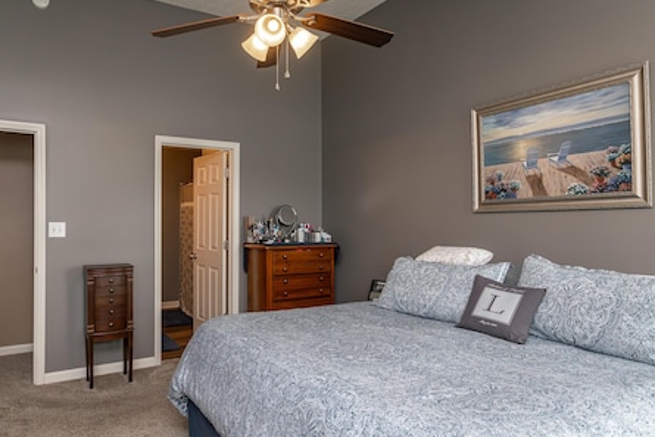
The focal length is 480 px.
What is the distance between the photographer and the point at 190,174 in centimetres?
671

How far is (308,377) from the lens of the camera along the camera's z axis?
177 cm

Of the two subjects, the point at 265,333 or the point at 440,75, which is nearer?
the point at 265,333

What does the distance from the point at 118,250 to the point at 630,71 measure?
3.82 m

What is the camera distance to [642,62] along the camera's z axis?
106 inches

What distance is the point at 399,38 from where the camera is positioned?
415 cm

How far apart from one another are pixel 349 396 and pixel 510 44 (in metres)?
2.73

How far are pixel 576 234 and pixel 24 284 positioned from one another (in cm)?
470

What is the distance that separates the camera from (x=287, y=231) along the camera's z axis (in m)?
4.86

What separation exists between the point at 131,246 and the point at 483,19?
332 cm

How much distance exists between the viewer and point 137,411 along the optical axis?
3174 mm

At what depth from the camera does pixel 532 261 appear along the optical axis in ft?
9.10

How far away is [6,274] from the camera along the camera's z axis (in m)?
4.35

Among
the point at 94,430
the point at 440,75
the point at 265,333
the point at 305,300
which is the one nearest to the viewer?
the point at 265,333

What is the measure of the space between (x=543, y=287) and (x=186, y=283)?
4.87 meters

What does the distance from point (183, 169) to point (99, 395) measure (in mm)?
3825

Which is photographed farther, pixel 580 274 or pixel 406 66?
pixel 406 66

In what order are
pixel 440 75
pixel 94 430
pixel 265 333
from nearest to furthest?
pixel 265 333 → pixel 94 430 → pixel 440 75

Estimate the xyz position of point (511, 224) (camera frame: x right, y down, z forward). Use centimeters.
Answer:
(122, 4, 334)

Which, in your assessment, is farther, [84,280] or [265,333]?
[84,280]

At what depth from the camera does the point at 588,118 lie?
2901mm

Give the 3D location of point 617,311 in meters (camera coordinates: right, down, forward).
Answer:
(1.24, 0.40, 2.21)

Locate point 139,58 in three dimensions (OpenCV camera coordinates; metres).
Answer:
(-1.69, -1.43, 4.09)
